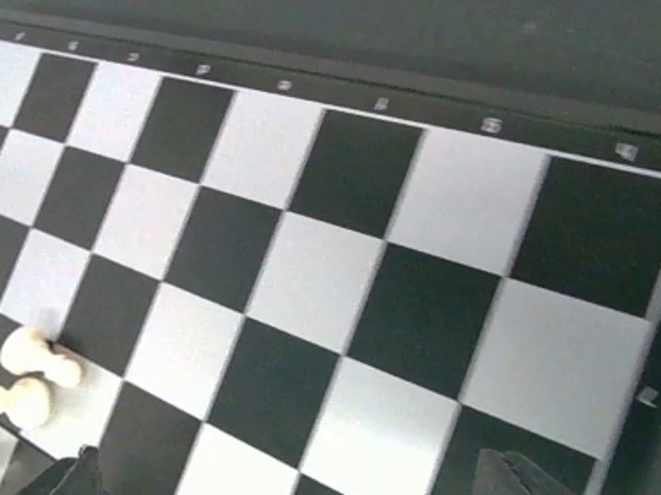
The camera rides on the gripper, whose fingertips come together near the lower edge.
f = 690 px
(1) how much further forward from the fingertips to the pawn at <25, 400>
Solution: 9.8 cm
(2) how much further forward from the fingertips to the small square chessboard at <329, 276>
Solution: 9.2 cm
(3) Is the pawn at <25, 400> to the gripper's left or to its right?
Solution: left
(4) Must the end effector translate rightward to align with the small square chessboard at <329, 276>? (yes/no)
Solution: yes
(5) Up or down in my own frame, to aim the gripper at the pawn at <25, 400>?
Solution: down
